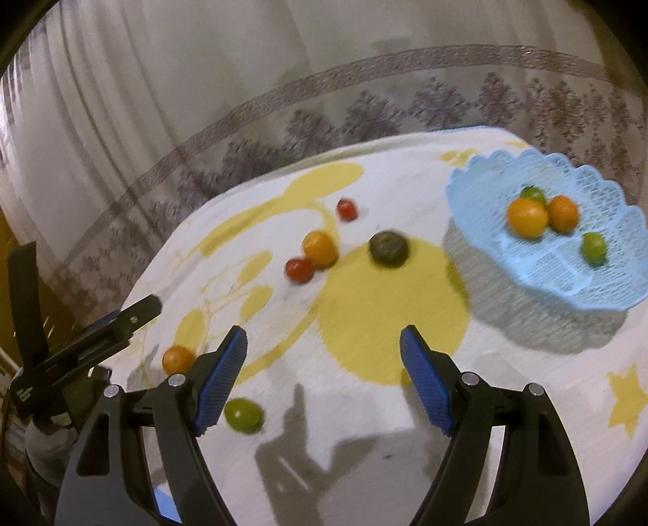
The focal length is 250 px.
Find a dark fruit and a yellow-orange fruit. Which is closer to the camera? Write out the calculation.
Dark fruit: pixel (388, 247), depth ≈ 22.7 cm
Yellow-orange fruit: pixel (319, 247), depth ≈ 24.9 cm
Depths: 22.7 < 24.9
Closer: dark fruit
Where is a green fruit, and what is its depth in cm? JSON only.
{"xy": [242, 414], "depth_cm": 15.5}
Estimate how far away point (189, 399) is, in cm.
6.6
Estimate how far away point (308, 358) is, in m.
0.197
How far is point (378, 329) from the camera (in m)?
0.192
